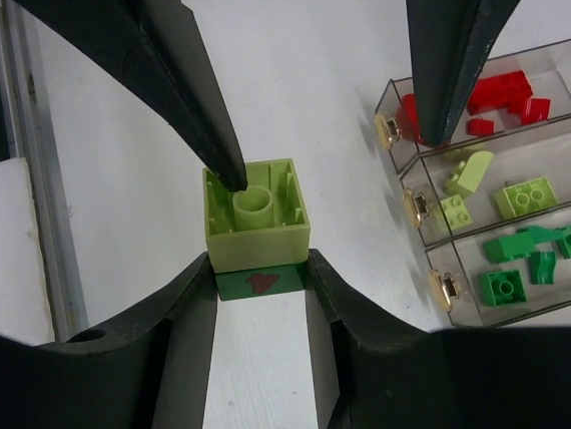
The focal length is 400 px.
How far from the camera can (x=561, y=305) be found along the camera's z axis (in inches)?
13.41

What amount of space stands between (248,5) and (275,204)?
1.359ft

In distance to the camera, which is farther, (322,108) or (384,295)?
(322,108)

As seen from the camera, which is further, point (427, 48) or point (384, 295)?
point (384, 295)

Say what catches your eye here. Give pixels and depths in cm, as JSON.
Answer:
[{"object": "green brick", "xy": [257, 283], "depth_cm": 14.7}, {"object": "lime brick", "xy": [254, 217], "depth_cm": 13.2}]

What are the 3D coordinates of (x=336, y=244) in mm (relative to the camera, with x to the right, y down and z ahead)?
(51, 30, 407)

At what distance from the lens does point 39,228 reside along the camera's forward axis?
408mm

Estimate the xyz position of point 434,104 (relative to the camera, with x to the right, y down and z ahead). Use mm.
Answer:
(42, -31, 113)

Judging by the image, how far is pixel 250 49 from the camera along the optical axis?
458 millimetres

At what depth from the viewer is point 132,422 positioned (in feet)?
0.21

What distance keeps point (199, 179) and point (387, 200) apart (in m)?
0.20

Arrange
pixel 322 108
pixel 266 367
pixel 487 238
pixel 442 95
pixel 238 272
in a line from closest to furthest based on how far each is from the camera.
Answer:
pixel 442 95
pixel 238 272
pixel 266 367
pixel 487 238
pixel 322 108

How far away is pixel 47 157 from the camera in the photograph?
1.396 feet

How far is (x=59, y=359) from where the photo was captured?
4.3cm

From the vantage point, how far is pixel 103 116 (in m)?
0.44

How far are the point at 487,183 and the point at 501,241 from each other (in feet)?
0.25

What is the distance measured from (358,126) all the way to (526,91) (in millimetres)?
183

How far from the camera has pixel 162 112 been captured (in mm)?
98
